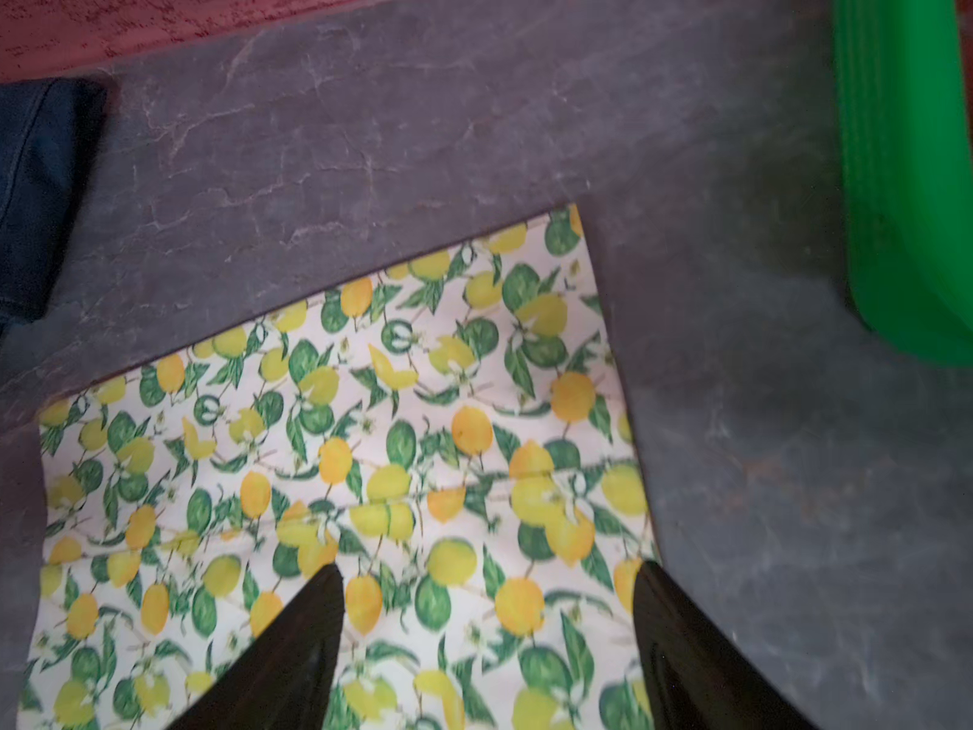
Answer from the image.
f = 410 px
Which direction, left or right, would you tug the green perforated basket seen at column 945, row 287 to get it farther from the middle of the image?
right
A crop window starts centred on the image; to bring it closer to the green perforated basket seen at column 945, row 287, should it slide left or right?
right
